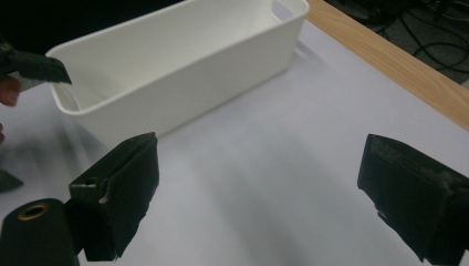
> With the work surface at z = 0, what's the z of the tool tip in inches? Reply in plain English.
The drop is 6.1 inches.
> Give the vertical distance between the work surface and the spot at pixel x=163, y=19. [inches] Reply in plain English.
Its height is 3.4 inches.
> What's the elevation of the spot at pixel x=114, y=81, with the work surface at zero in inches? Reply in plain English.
Its height is 1.2 inches.
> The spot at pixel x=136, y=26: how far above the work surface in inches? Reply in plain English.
Its height is 3.5 inches.
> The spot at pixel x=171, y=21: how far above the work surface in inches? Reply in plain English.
Its height is 3.2 inches.
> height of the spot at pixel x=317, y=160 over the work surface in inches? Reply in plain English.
It's 0.0 inches up.
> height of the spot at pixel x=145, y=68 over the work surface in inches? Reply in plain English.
It's 1.2 inches up.
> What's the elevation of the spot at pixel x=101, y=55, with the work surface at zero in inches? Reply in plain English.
Its height is 2.8 inches.
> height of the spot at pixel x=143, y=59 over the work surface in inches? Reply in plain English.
Its height is 1.8 inches.
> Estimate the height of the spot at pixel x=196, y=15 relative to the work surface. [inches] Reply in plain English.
Its height is 2.9 inches.
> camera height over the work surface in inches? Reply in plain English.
It's 10.0 inches up.
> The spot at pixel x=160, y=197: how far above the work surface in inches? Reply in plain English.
Its height is 0.0 inches.
